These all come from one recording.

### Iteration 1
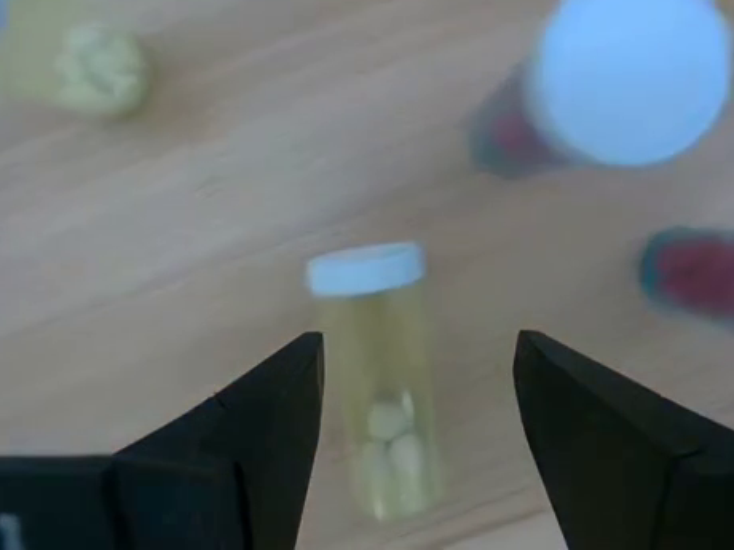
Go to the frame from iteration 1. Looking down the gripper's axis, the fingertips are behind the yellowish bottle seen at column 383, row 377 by 1 inch.

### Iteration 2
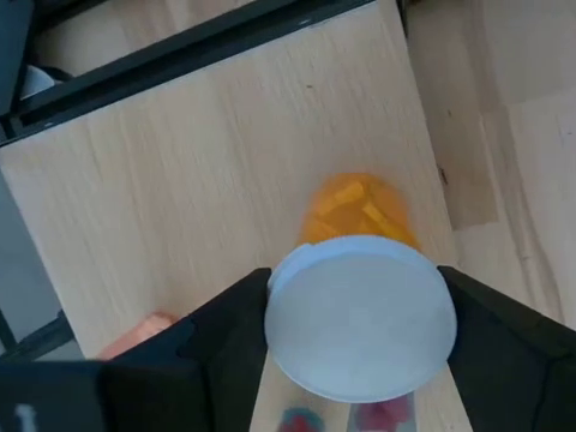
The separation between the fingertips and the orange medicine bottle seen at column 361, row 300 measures 1 inch.
